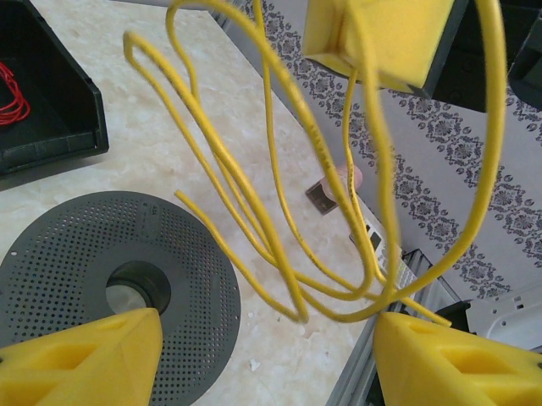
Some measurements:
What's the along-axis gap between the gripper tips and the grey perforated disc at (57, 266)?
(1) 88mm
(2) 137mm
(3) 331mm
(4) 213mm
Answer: (2)
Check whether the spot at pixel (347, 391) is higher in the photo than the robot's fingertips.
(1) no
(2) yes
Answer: (1)
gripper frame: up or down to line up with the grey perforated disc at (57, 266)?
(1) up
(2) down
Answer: (2)
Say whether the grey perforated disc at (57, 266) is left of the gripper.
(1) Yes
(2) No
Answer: (1)
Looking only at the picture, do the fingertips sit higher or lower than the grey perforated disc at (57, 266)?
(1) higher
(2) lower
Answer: (2)
